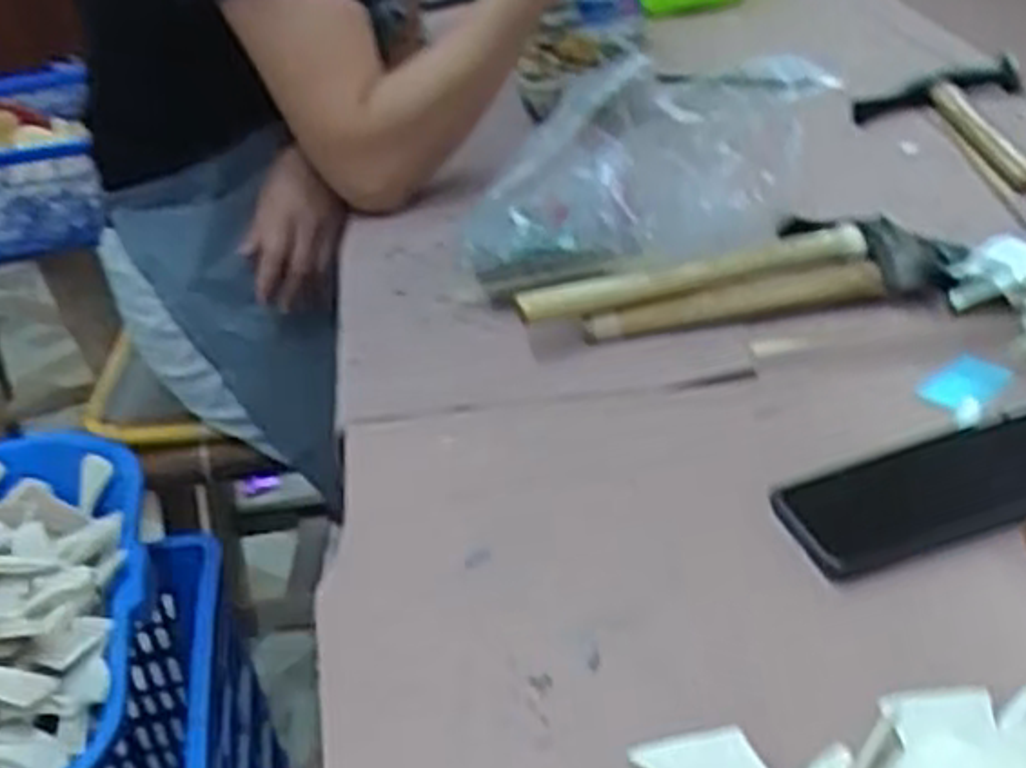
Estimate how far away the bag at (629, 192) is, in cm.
83.5
